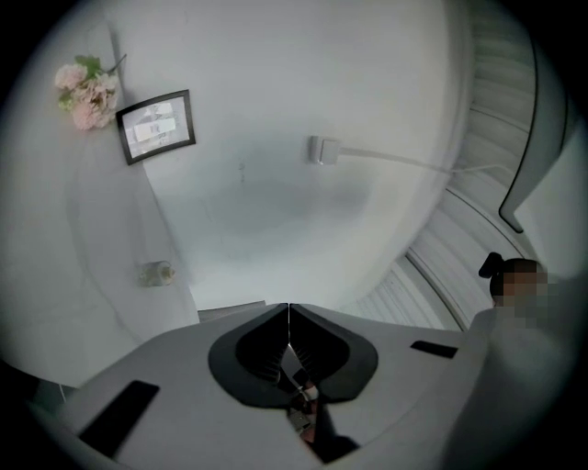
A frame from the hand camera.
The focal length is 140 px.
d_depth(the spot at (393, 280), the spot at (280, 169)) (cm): 108.8
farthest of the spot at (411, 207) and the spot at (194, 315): spot at (411, 207)
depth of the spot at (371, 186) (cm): 57.0
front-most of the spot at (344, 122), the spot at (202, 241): spot at (344, 122)
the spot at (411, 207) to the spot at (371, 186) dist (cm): 49.1
